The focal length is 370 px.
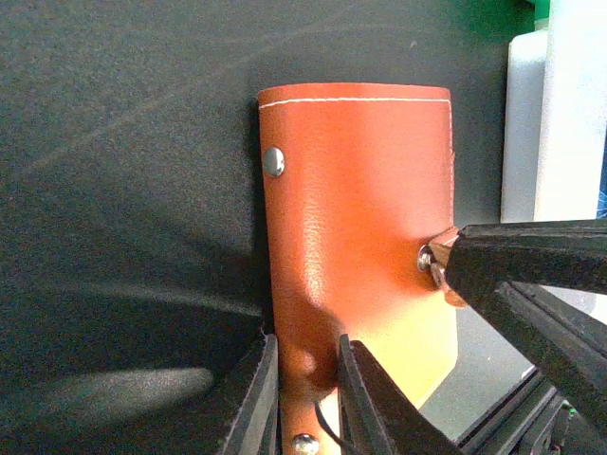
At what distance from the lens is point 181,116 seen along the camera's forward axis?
0.076 meters

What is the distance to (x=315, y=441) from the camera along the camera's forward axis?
94mm

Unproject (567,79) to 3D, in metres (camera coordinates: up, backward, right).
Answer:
(0.064, -0.155, 0.111)

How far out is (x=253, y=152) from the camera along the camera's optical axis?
0.089 m

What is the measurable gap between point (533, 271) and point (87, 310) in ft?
0.317

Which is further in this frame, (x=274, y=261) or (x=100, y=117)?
(x=274, y=261)

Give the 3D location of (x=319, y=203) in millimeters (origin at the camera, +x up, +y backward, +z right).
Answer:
(6, -84, 3)

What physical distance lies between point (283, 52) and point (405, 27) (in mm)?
58

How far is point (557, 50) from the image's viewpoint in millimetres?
153

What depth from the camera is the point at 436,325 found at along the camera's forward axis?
125mm

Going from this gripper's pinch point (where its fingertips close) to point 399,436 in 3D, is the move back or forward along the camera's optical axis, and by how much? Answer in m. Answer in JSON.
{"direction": "back", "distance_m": 0.044}

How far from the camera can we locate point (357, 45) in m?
0.110

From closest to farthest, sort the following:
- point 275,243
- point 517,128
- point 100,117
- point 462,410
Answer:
1. point 100,117
2. point 275,243
3. point 517,128
4. point 462,410

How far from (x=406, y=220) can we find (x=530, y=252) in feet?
0.104

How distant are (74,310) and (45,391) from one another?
15 millimetres

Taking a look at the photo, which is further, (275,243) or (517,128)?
(517,128)

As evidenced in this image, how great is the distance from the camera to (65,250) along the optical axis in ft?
0.211

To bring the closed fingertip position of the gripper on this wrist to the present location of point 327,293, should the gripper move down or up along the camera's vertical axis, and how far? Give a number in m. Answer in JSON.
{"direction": "up", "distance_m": 0.018}

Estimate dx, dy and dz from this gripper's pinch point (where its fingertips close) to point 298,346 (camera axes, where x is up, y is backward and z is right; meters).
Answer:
(0.005, 0.006, -0.002)

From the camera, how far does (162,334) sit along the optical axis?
7.9cm

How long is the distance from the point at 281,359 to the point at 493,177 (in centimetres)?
16.0

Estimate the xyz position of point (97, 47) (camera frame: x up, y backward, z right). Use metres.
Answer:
(0.032, -0.064, -0.036)

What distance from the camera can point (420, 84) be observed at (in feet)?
0.450

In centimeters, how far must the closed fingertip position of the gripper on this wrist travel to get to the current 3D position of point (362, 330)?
1.7

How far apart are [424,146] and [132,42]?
0.254ft

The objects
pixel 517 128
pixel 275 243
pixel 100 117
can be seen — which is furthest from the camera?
pixel 517 128

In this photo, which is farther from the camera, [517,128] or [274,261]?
[517,128]
